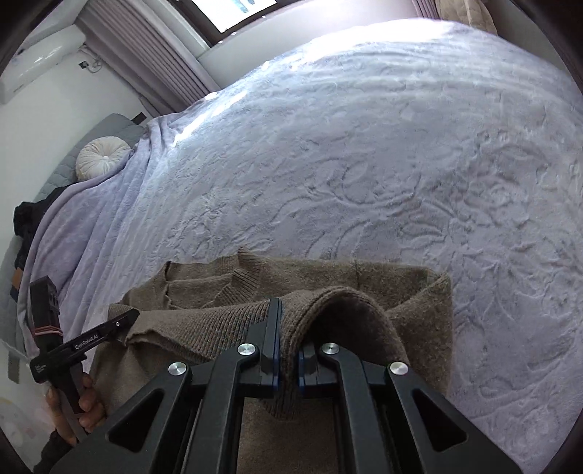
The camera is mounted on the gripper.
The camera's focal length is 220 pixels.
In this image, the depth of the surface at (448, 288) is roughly 84 millimetres.
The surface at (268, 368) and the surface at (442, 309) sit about 81 millimetres from each other.
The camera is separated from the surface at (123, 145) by 935 millimetres.
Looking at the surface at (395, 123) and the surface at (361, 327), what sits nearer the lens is the surface at (361, 327).
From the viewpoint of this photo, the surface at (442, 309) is 82 millimetres away.
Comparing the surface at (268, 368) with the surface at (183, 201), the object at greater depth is the surface at (183, 201).
